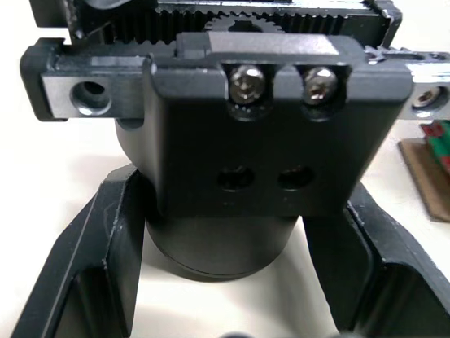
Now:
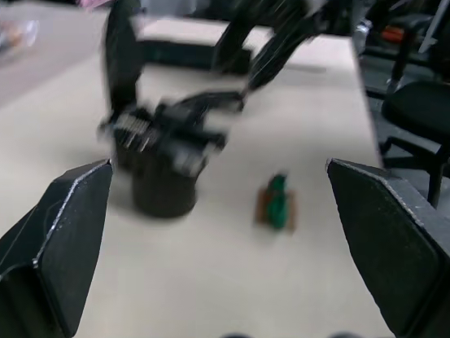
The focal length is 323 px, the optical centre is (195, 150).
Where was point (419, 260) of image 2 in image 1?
on the gripper
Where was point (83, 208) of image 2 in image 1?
on the gripper
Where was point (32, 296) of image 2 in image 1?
on the gripper
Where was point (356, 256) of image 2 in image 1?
on the gripper
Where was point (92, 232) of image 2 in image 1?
on the gripper
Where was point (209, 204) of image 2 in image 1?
hidden
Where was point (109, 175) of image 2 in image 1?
on the gripper
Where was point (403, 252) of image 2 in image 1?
on the gripper
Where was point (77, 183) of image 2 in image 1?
on the gripper
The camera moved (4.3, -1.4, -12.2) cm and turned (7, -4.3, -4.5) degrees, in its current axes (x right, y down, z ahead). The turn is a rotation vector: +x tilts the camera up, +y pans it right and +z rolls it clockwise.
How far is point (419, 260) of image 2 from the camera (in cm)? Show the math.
Match in image 1: it moves with the camera, so can't triangulate
Depth by eye: about 6.2 cm
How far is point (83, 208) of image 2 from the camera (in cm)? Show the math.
Match in image 1: it moves with the camera, so can't triangulate
Depth by eye: about 7.6 cm
